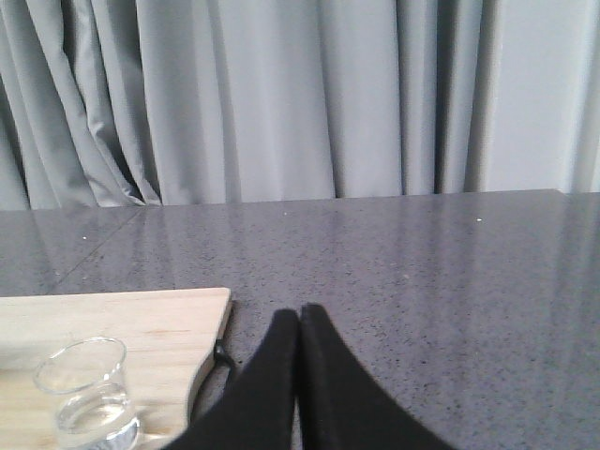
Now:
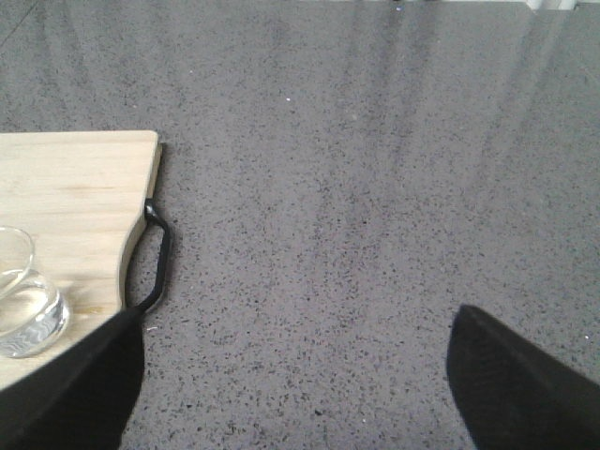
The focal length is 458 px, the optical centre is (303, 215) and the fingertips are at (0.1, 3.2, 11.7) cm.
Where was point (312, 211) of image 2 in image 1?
[370, 352]
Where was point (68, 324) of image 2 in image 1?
[138, 443]
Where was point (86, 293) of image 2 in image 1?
[157, 416]
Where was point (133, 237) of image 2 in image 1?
[202, 372]
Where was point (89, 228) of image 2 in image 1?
[165, 362]
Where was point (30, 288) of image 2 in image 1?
[110, 404]
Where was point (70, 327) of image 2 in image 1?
[139, 446]
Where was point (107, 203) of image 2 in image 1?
[182, 343]
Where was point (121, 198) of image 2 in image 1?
[195, 338]
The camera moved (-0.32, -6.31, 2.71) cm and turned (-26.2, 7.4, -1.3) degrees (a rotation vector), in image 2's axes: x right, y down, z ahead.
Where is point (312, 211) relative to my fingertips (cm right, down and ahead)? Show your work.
In image 1: (370, 352)
Lens distortion: small
With the camera's turn undone = (370, 352) rotated by (26.2, -7.4, 1.3) degrees = (308, 138)
Parallax in y = 138 − 211 = -73 px
Pixels from centre = 138 − 215 = -77 px
Depth = (focal length × move down − pixels from centre × move ahead) ÷ parallax = (458 × (-6.31) − (-77) × 2.71) ÷ (-73) = (-2889.98 − (-208.67)) ÷ (-73) = -2681.31 ÷ (-73) = 36.7 cm
Right of the camera = (x − centre x) × depth ÷ focal length = (312 − 303) × 36.7 ÷ 458 = 0.7 cm
Down from the camera = (y − centre y) × depth ÷ focal length = (211 − 215) × 36.7 ÷ 458 = -0.3 cm
Offset = (right, down, depth) − fingertips = (0.7, -0.3, 36.7) − (0.1, 3.2, 11.7) = (0.6, -3.5, 25.0) cm
Between the fingers? no
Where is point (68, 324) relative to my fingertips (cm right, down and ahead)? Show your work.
In image 1: (138, 443)
Lens distortion: small
With the camera's turn undone = (138, 443) rotated by (26.2, -7.4, 1.3) degrees = (86, 218)
Parallax in y = 218 − 324 = -106 px
Pixels from centre = 218 − 215 = 3 px
Depth = (focal length × move down − pixels from centre × move ahead) ÷ parallax = (458 × (-6.31) − 3 × 2.71) ÷ (-106) = (-2889.98 − 8.13) ÷ (-106) = -2898.11 ÷ (-106) = 27.3 cm
Right of the camera ≈ -13.8 cm
Down from the camera ≈ 6.5 cm
Offset = (right, down, depth) − fingertips = (-13.8, 6.5, 27.3) − (0.1, 3.2, 11.7) = (-13.9, 3.3, 15.6) cm
Between the fingers? no
